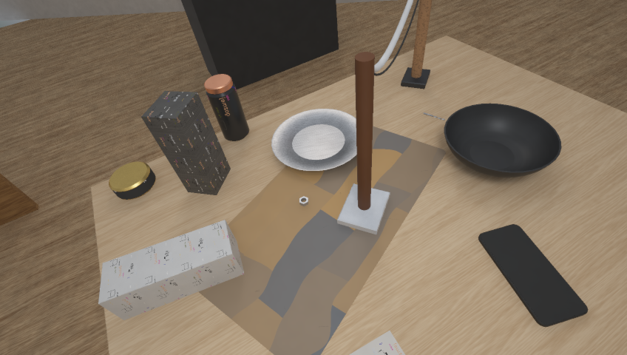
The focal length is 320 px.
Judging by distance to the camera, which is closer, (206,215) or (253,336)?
(253,336)

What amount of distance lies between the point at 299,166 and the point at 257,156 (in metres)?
0.12

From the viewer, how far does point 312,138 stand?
0.74 m

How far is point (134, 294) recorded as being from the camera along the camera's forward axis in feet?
1.53

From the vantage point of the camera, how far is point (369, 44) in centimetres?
235.9

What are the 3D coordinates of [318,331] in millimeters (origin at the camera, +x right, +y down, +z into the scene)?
(7, 219, 460)

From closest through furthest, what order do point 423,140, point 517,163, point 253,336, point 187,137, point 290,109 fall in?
point 253,336, point 187,137, point 517,163, point 423,140, point 290,109

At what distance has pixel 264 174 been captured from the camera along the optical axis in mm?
682

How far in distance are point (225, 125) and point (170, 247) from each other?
0.32 meters

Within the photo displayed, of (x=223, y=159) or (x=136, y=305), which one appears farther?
(x=223, y=159)

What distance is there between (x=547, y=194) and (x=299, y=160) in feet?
1.51

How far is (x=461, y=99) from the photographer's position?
2.554 feet

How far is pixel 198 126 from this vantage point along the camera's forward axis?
1.888ft

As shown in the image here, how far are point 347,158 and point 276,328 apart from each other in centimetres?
34.5

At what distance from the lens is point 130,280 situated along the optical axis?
0.47m

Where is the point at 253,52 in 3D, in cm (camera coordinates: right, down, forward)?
(-37.9, -78.9, 203.8)

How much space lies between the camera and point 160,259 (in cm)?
49.0
